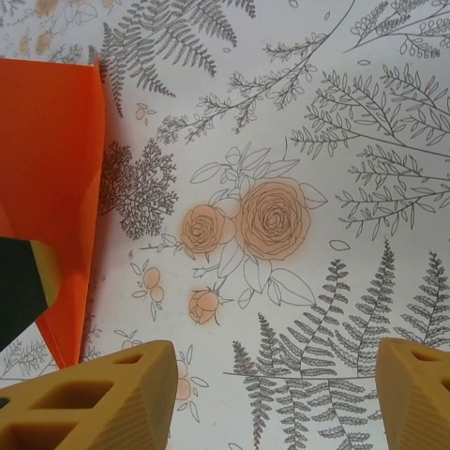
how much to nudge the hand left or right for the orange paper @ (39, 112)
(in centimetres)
Left 14.1 centimetres

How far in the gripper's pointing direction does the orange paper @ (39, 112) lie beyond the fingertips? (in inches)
6.2 inches

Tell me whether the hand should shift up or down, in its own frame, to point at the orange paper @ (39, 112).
Up

